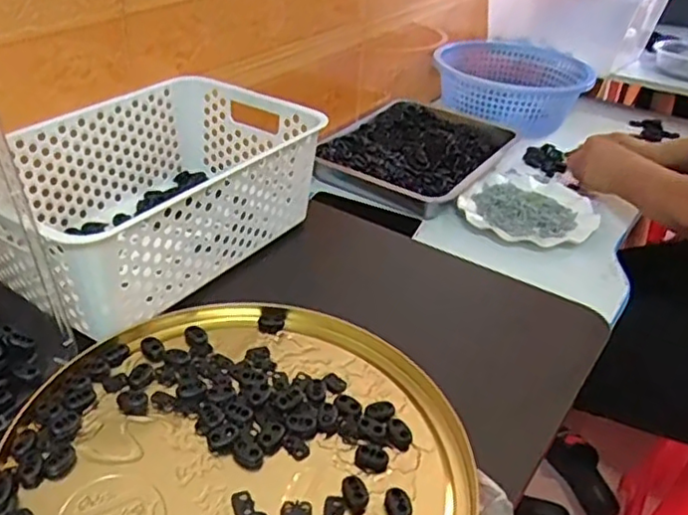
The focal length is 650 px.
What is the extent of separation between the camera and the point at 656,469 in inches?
55.58

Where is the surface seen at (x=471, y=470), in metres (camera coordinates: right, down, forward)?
(0.082, 0.137, 0.422)

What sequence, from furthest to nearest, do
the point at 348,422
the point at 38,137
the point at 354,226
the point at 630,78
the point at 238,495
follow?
the point at 630,78 > the point at 354,226 > the point at 38,137 > the point at 348,422 > the point at 238,495

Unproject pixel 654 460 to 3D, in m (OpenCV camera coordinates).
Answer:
(0.649, 0.427, 1.398)

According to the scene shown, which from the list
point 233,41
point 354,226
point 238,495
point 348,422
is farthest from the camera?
point 233,41

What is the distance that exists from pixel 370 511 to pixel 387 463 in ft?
0.123

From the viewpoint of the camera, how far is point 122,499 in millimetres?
388

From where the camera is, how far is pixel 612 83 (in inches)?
52.27

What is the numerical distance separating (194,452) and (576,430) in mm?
1171

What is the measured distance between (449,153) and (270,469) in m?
0.729

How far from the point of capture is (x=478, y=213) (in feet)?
3.025

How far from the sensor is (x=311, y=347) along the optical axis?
51.3cm

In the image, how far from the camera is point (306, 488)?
1.320 ft

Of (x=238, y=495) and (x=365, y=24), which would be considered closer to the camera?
(x=238, y=495)

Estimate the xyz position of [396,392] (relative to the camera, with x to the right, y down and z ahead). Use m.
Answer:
(0.038, 0.099, 0.478)

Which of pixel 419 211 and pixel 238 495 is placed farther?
pixel 419 211

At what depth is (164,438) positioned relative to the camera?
42.7 cm

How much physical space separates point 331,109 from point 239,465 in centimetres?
75.6

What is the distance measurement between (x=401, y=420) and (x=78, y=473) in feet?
0.713

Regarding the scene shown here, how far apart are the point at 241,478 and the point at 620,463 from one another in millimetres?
1255

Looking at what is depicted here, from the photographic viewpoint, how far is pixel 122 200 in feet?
2.274

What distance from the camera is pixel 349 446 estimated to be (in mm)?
433

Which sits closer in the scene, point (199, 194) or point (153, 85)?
point (199, 194)
